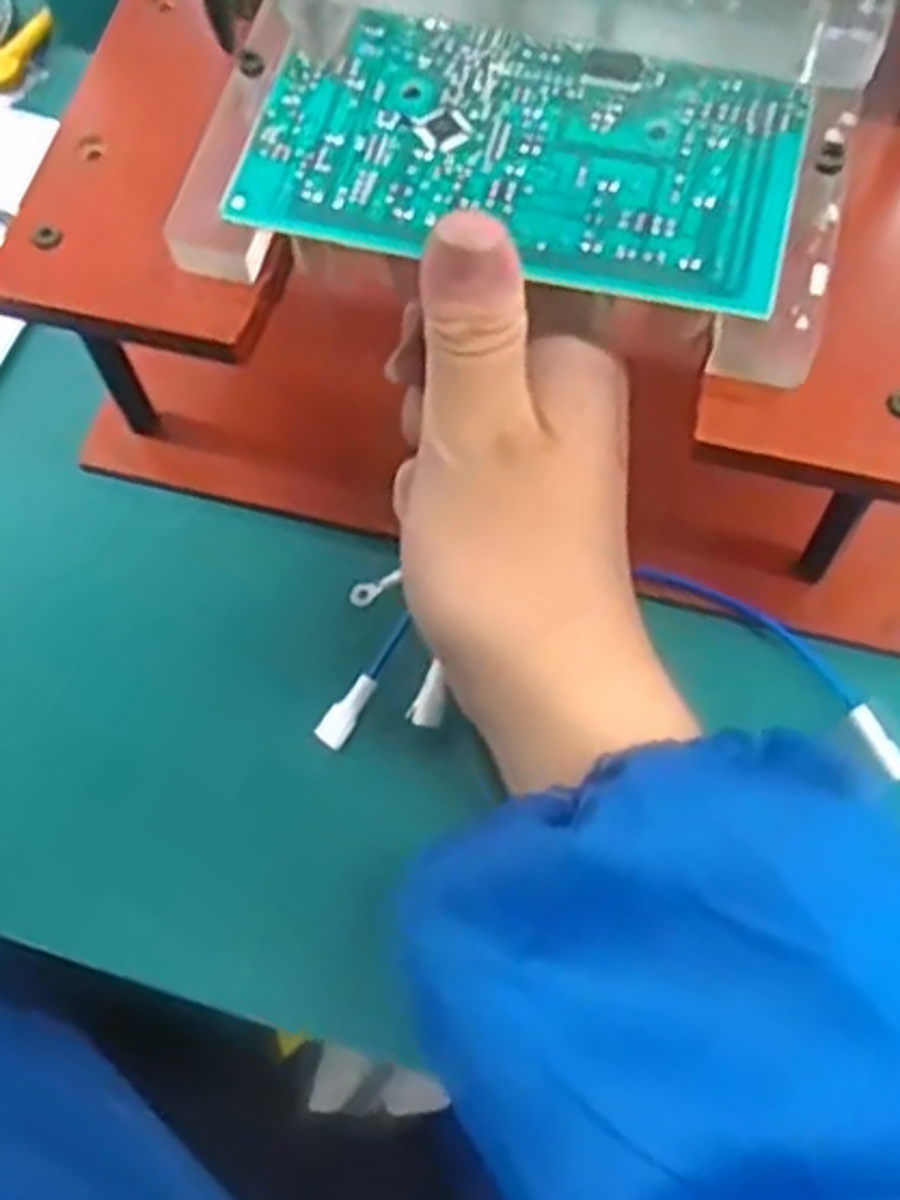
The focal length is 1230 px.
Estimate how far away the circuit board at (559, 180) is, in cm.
29.0
